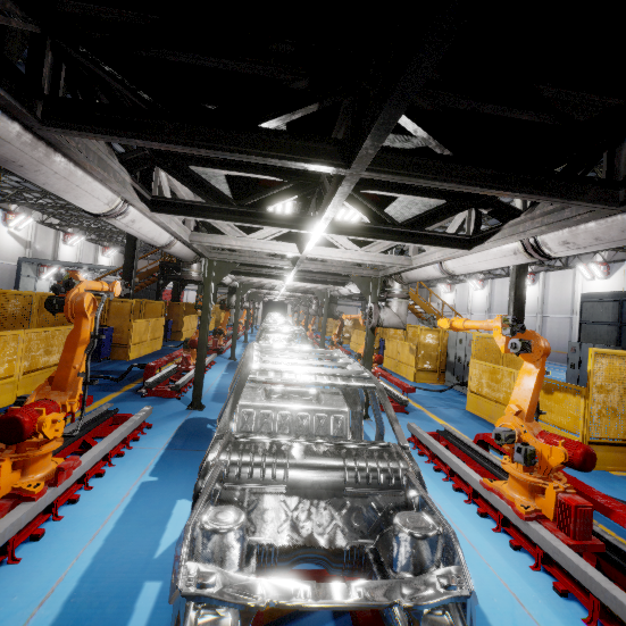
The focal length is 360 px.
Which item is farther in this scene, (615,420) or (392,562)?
(615,420)

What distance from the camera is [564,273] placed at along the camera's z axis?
30576 millimetres

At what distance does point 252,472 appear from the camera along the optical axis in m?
2.80

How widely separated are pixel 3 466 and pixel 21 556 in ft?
2.64

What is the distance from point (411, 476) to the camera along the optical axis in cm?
291

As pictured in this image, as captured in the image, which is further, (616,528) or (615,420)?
(615,420)

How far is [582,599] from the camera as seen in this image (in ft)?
11.1

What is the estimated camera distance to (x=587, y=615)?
10.9 ft

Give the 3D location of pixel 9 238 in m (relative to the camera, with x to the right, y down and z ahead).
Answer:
(-24.38, -6.10, 29.09)

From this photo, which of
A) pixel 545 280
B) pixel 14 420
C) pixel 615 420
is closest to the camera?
pixel 14 420

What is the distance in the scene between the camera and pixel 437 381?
14919 mm

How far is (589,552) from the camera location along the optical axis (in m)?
3.95

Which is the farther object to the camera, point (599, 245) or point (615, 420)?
point (615, 420)

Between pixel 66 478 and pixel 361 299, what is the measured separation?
17.9 metres

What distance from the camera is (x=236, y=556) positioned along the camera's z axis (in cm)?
232

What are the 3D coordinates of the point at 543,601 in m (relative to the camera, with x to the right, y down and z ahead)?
(2.10, 2.62, 3.43)

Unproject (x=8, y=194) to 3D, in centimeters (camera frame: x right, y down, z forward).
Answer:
(-2334, -913, 2758)

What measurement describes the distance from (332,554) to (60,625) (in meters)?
2.02

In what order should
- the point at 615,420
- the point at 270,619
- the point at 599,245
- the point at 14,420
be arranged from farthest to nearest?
1. the point at 615,420
2. the point at 14,420
3. the point at 599,245
4. the point at 270,619

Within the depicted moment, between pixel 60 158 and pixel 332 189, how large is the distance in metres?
2.12

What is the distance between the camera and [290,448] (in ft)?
9.91

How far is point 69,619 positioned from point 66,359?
7.83 feet

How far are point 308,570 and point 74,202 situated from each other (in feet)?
12.5
